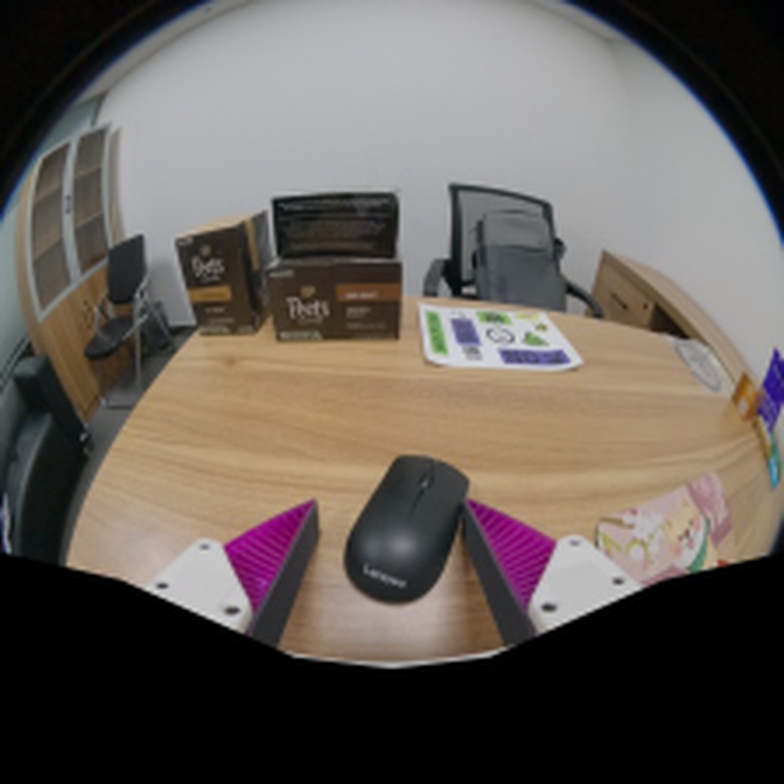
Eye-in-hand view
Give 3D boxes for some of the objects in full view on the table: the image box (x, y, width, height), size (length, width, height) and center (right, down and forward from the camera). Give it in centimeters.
1. black computer mouse: [343, 455, 126, 147], [9.0, 5.4, 4.1], [1.0, 8.3, 17.0] cm

